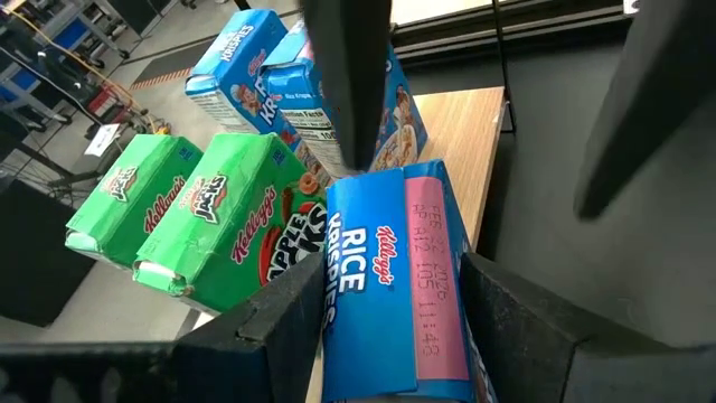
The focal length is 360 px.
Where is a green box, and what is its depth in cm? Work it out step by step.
Location: (113, 223)
Edges: (92, 257), (168, 137)
Size in the image = √((168 - 92)² + (257 - 137)²) = 142 px
Physical size ≈ 7.1 cm
Distance = focal length · physical size / size in the image = 360 · 7.1 / 142 = 18.0 cm
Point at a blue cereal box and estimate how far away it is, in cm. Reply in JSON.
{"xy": [292, 74], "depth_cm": 18.3}
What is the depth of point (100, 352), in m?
0.035
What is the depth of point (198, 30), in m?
3.929
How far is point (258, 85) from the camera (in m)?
0.245
